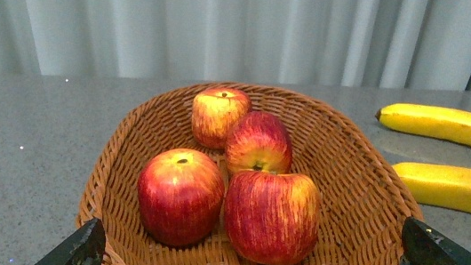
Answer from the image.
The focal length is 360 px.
Please report the left/right offset of the gripped apple seen at (x=181, y=181) from the gripper. Report lengths in inches.
Answer:
1.3 inches left
By how much should the gripper move forward to bring its tips level with the gripped apple seen at (x=181, y=181)? Report lengths in inches.
Answer:
around 5.2 inches
